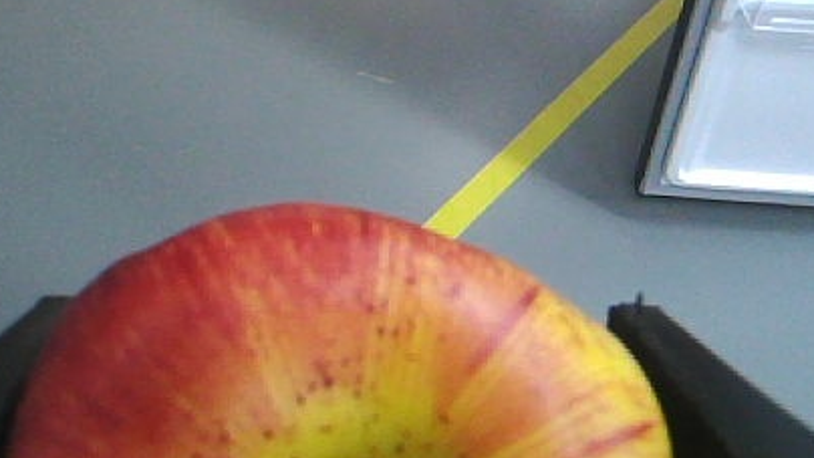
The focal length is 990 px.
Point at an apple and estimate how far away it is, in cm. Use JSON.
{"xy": [309, 422], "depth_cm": 9.0}
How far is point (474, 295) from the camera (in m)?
0.096
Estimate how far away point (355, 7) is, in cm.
198.2
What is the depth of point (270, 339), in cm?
9.2
